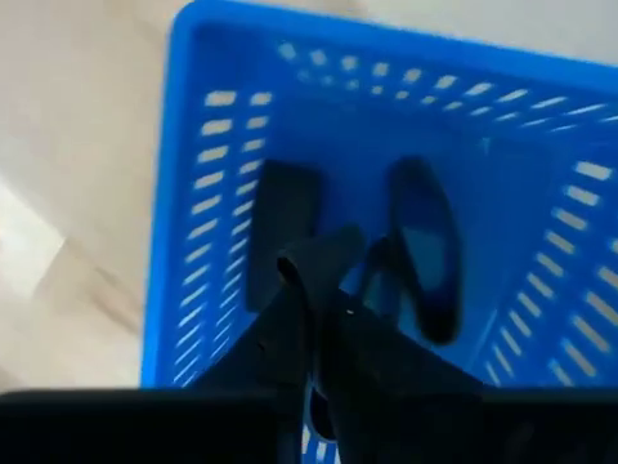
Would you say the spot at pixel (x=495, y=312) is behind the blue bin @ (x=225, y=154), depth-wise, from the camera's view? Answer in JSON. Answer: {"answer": true}
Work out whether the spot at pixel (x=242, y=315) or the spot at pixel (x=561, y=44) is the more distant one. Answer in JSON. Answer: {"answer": "spot at pixel (x=242, y=315)"}
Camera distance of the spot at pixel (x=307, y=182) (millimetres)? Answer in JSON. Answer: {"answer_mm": 139}
